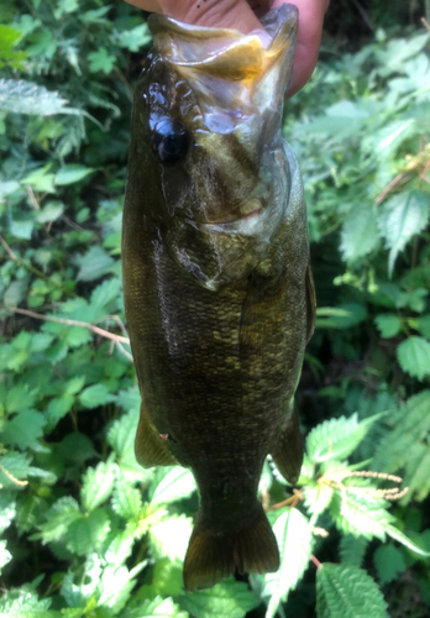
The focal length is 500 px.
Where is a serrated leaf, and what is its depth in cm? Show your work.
Pixel: (337, 438)
Edge pixels: (308, 452), (379, 417)
Span in pixels = √((379 − 308)² + (452 − 417)²) = 79 px
True span ≈ 4.9 cm
Depth = focal length × true span ÷ span in pixels = 500 × 4.9 ÷ 79 = 31.0 cm
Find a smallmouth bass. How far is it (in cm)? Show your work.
Pixel: (216, 277)
Edge pixels: (211, 30), (226, 574)
Span in pixels = √((226 − 211)² + (574 − 30)²) = 544 px
True span ≈ 22.5 cm
Depth = focal length × true span ÷ span in pixels = 500 × 22.5 ÷ 544 = 20.7 cm
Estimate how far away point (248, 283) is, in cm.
20.8
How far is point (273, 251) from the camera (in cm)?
20.6
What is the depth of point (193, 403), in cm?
22.3
